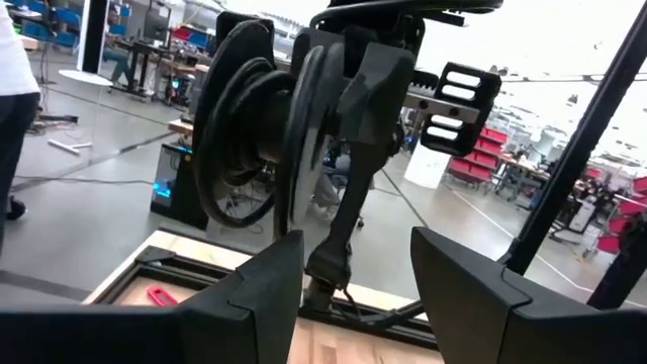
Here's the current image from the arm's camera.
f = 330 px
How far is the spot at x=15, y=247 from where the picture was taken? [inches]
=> 66.2
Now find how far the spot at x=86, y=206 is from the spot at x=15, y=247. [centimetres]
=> 56.2
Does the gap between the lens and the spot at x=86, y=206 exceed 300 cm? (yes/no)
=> No.
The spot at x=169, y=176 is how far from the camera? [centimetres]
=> 232.9
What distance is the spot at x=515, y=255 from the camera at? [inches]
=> 26.1
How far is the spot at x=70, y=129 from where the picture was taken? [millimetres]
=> 3370
